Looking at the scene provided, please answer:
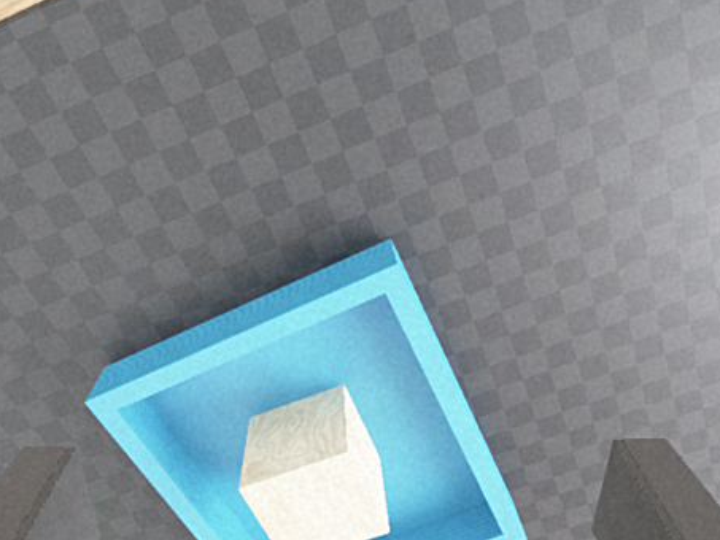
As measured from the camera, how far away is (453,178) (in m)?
0.200

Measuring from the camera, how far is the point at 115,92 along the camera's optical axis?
0.184 metres

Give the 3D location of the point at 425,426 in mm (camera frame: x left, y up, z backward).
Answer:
(-25, -60, -235)

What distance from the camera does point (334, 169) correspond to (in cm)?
19.7

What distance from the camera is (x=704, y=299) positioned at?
0.734 feet

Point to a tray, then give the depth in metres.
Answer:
[301,366], 0.221 metres

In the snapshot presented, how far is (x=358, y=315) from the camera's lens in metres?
0.214

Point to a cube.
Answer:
(313, 475)

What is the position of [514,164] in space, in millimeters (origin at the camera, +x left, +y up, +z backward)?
(-49, 33, -200)

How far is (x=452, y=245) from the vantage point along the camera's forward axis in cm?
20.9

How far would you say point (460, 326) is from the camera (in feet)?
0.728

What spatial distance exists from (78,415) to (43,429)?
1.5 cm

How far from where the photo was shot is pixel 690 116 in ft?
0.648
